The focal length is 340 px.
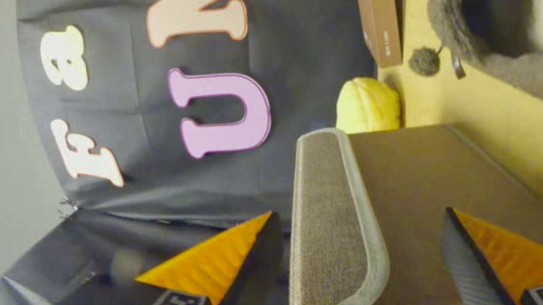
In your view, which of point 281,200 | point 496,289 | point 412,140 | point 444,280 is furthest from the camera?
point 281,200

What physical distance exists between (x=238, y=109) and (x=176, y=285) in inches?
36.54

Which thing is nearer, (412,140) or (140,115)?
(412,140)

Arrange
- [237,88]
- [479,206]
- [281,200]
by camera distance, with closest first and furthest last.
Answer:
1. [479,206]
2. [237,88]
3. [281,200]

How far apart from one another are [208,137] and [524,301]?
3.427ft

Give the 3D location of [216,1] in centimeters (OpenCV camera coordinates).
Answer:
(-17.5, -46.4, 84.2)

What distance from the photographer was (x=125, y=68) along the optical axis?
38.86 inches

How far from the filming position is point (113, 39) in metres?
0.944

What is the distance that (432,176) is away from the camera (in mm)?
229

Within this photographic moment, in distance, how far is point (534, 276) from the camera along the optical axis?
0.075 m

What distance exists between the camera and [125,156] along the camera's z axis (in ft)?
3.776

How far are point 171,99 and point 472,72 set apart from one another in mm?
915

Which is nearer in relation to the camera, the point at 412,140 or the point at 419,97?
the point at 412,140

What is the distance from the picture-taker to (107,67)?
99.4 cm

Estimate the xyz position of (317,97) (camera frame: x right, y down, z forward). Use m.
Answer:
(0.130, -0.181, 0.953)

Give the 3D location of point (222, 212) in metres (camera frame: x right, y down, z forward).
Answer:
(-0.183, 0.250, 1.200)

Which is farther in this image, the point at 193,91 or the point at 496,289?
the point at 193,91

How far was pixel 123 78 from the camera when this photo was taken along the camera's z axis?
1.005 m

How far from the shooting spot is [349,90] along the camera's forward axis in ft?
1.765

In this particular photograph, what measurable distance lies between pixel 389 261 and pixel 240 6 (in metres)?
0.871

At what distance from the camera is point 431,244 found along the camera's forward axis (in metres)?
0.161

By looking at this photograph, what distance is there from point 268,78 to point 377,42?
0.488 m

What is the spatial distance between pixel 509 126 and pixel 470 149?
0.179 ft
